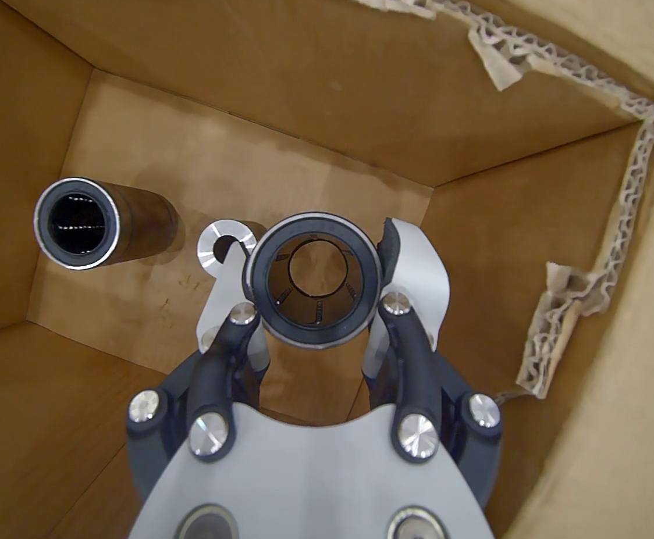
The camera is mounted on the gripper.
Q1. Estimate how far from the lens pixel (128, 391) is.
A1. 199 millimeters.

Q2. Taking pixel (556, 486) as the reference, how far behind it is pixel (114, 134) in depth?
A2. 117 millimeters.

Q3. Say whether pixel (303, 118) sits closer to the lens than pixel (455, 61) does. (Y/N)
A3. N.

